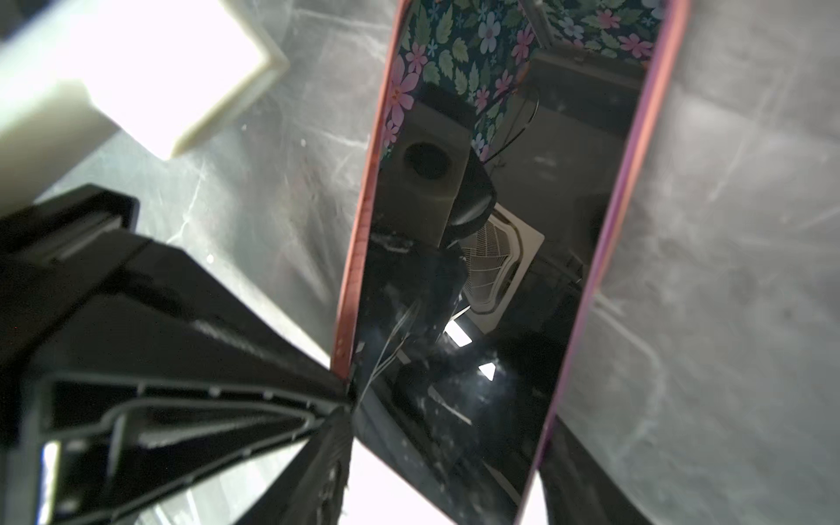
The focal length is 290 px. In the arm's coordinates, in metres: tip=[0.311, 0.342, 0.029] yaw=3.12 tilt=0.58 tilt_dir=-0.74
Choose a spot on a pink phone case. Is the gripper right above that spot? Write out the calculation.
Pink phone case: pixel (359, 254)
Spot straight below the gripper: (447, 403)
Gap right in the image ~ -0.032 m
Gap up in the image ~ 0.049 m
Image right, in the arm's axes = (cos(yaw), sin(yaw)) = (cos(3.12), sin(3.12)) = (-1.000, 0.022)
Image up, in the arm's axes = (-sin(yaw), cos(yaw)) = (-0.022, -1.000)
Move = gap right * image right + gap up * image up = -0.032 * (-1.000, 0.022) + 0.049 * (-0.022, -1.000) = (0.031, -0.050) m
Target = tip + move = (0.311, 0.342) + (0.031, -0.050) = (0.342, 0.292) m
Distance to move = sqrt(0.031**2 + (-0.050)**2) = 0.059 m
Lined up (within 0.02 m)? 0.059 >= 0.02, so no
